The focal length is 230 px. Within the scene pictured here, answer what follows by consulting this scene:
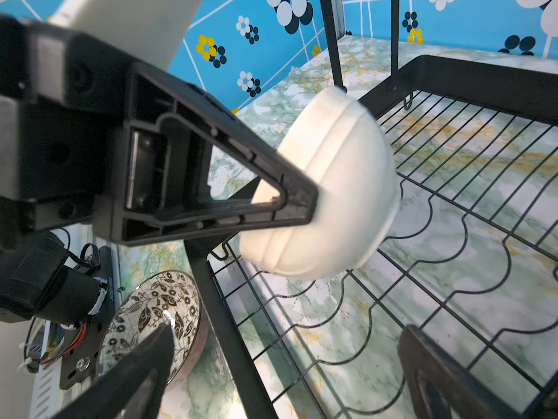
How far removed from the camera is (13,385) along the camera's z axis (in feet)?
1.036

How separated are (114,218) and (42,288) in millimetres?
291

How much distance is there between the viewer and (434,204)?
266 mm

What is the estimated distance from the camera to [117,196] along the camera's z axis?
0.311 feet

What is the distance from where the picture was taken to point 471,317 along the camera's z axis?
200 mm

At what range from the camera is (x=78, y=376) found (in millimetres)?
288

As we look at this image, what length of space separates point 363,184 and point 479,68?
0.313 meters

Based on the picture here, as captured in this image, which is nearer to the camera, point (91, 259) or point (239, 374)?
point (239, 374)

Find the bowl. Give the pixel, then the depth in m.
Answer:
[330, 189], 0.105 m

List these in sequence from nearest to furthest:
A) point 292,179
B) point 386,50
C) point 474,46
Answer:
point 292,179
point 474,46
point 386,50

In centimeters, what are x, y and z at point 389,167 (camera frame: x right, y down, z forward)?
(5.6, -2.0, 11.8)

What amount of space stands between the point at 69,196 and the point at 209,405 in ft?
0.768

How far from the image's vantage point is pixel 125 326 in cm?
26.9

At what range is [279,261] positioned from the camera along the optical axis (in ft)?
0.403

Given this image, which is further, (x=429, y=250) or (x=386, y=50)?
(x=386, y=50)

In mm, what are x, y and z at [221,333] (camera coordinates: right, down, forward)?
(-50, 103, 210)

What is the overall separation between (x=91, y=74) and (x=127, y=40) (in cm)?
3.1

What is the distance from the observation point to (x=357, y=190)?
4.25 inches
